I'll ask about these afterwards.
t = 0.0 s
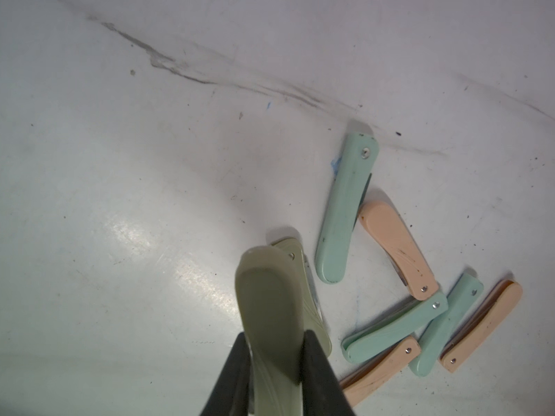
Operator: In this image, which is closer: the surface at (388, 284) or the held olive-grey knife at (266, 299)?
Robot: The held olive-grey knife at (266, 299).
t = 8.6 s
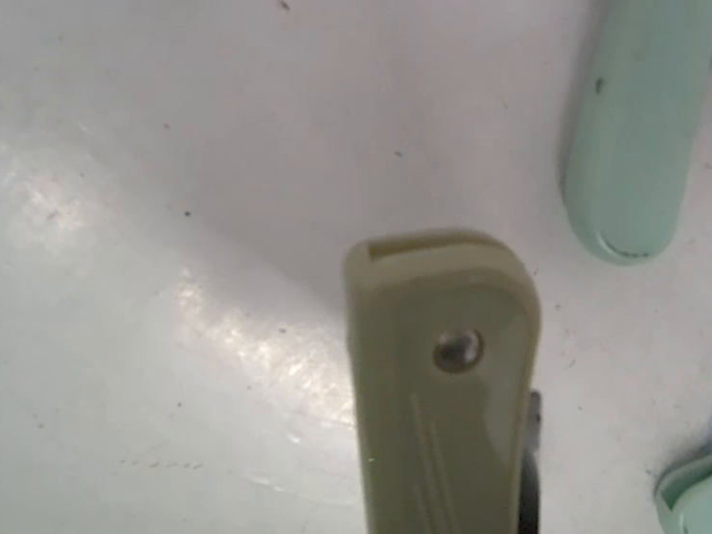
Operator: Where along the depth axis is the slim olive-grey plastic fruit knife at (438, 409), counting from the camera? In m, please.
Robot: 0.079 m.
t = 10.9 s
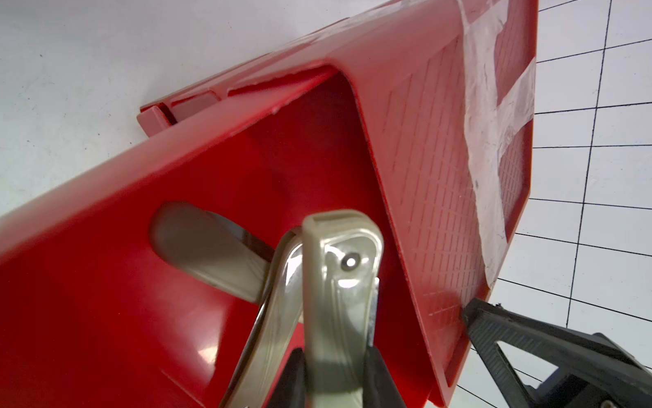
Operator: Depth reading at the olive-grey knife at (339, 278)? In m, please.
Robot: 0.076 m.
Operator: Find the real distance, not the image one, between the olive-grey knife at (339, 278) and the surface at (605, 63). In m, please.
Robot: 0.567 m.
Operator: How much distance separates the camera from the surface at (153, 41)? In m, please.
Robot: 0.225 m.
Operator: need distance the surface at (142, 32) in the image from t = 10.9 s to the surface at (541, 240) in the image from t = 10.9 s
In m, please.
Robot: 0.594 m.
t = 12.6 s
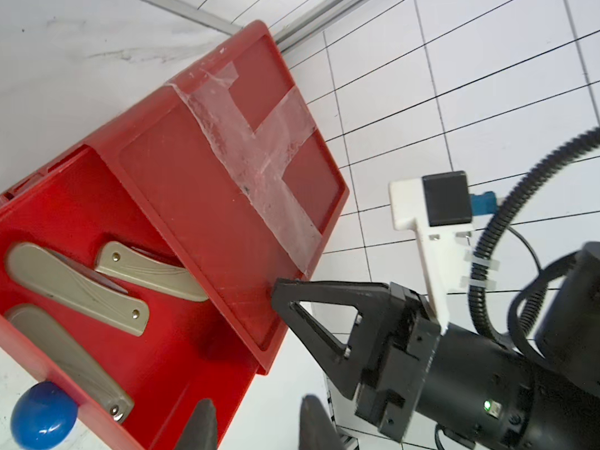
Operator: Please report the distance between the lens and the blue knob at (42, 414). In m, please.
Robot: 0.174 m.
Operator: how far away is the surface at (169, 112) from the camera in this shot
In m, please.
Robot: 0.226 m.
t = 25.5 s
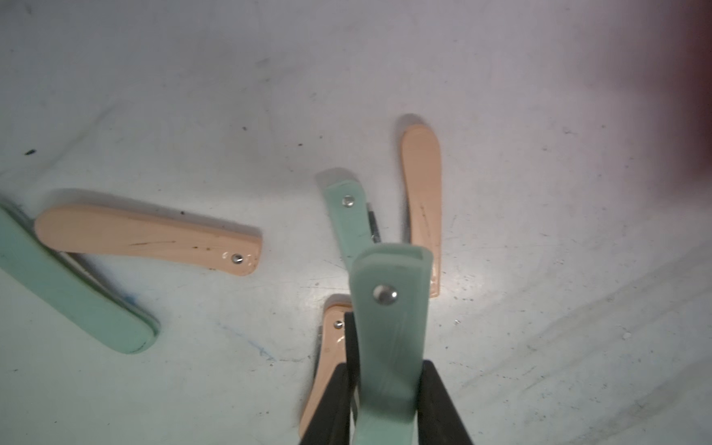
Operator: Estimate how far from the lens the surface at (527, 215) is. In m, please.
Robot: 0.172 m.
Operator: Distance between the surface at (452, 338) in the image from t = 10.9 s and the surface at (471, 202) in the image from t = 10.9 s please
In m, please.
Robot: 0.077 m.
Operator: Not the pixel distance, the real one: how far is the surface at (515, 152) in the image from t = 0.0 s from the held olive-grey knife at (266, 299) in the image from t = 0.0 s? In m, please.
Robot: 0.231 m.
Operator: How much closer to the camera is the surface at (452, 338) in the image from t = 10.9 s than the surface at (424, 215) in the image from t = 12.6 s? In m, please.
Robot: 0.072 m.
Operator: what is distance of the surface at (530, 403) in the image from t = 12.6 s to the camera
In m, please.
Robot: 0.227 m.
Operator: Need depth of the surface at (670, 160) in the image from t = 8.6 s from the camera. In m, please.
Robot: 0.108 m.
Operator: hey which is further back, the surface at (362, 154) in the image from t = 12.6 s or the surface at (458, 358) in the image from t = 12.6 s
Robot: The surface at (362, 154) in the image from t = 12.6 s.
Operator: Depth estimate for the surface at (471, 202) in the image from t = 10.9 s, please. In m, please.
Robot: 0.156 m.
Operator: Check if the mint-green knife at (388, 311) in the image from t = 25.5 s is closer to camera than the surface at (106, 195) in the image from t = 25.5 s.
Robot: Yep.
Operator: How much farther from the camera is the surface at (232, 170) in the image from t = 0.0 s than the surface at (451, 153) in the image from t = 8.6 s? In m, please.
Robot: 0.023 m.
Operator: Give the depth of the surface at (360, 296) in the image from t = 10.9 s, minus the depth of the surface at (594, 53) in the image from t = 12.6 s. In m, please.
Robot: -0.403 m.
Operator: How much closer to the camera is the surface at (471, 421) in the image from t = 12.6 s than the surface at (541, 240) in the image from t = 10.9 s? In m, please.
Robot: 0.237 m.
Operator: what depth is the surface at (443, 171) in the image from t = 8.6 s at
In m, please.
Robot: 0.115 m.
